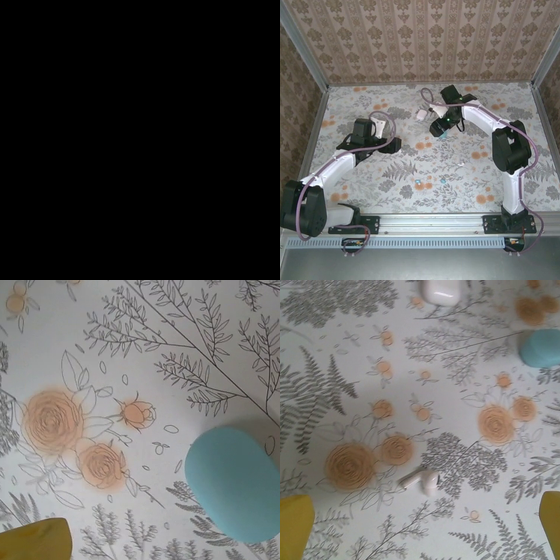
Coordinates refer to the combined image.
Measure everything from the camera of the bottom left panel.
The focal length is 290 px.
| lens-to-closed teal charging case at (x=238, y=483) distance | 0.14 m |
| the closed teal charging case at (x=238, y=483) left/right from fingers | 0.03 m to the right |
